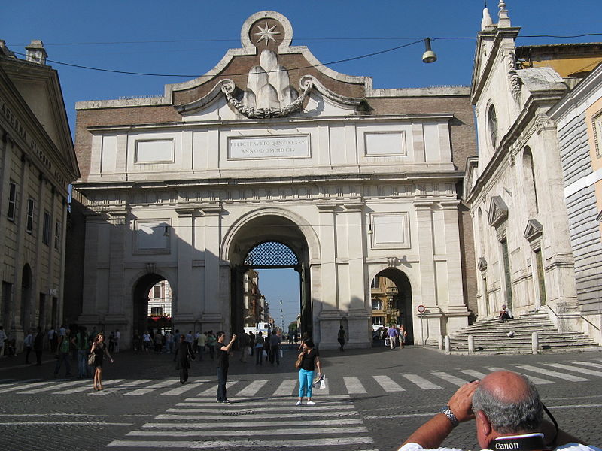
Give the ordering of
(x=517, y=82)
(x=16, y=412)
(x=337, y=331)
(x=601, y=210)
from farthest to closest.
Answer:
(x=337, y=331), (x=517, y=82), (x=601, y=210), (x=16, y=412)

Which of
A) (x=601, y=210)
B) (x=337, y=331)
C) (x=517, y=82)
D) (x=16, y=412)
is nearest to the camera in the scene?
(x=16, y=412)

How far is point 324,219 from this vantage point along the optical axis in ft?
112

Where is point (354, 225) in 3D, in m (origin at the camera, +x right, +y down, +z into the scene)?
(2.88, -0.02, 34.16)

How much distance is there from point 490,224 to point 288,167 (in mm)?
11213

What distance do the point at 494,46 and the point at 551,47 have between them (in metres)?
2.60

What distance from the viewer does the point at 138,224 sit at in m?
35.1

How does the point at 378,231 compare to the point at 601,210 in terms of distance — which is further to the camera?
the point at 378,231

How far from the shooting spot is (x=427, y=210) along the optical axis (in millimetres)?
34375

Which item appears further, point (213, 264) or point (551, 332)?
point (213, 264)

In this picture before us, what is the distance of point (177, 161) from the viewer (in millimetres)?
35438

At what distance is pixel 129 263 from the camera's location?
3469cm

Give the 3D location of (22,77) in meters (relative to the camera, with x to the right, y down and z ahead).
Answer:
(-11.88, -6.33, 27.17)

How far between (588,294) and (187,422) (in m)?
14.9

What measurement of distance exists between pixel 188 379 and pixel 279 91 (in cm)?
2151

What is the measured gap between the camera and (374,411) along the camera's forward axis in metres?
10.2

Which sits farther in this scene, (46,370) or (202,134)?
(202,134)

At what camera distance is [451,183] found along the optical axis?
3484 centimetres

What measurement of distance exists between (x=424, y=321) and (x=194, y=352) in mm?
11742

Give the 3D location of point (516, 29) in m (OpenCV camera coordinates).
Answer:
(8.76, -7.96, 25.91)

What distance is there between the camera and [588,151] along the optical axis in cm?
1988

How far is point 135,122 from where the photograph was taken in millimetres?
36250

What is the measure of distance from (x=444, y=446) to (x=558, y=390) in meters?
5.45
